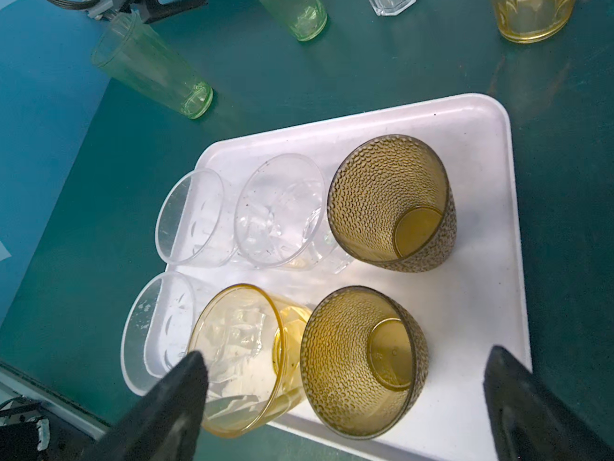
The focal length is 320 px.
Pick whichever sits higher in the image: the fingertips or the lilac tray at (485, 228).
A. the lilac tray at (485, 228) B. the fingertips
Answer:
A. the lilac tray at (485, 228)
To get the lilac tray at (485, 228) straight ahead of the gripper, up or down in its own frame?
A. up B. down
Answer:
B. down
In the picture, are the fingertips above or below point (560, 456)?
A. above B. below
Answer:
A. above
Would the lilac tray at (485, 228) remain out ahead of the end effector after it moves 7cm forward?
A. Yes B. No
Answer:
A. Yes
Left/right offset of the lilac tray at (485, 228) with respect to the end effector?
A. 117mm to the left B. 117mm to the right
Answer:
B. 117mm to the right
